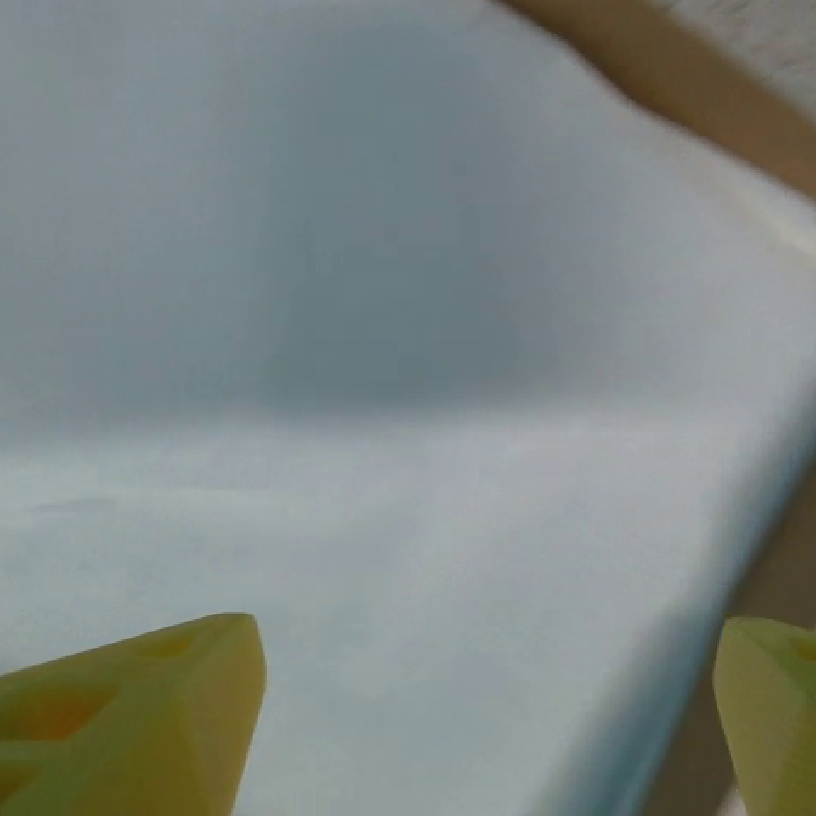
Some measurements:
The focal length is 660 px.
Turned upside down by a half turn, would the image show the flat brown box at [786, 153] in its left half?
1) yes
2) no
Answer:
1) yes
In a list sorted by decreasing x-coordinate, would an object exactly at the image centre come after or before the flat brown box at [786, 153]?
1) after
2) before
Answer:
1) after
